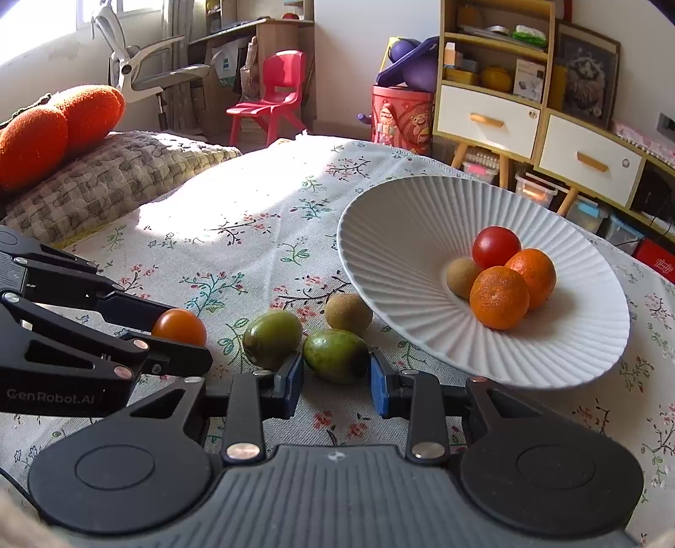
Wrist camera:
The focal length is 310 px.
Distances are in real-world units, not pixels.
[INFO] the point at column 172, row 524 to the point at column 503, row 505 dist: 0.053 m
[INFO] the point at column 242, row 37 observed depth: 1.270 m
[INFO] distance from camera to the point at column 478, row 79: 0.882 m
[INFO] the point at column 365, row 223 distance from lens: 0.206 m
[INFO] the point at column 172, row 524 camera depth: 0.033 m
